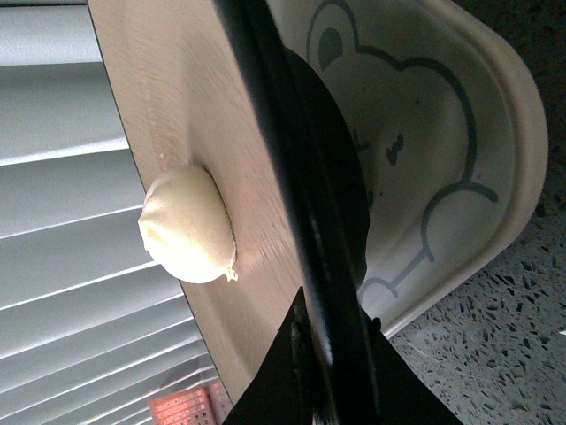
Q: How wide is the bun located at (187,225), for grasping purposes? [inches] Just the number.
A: 1.7
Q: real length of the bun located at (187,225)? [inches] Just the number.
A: 2.3
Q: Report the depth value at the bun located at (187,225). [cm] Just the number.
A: 16.4
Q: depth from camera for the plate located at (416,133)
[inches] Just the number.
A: 3.8
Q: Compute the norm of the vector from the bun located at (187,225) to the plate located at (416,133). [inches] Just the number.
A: 4.3
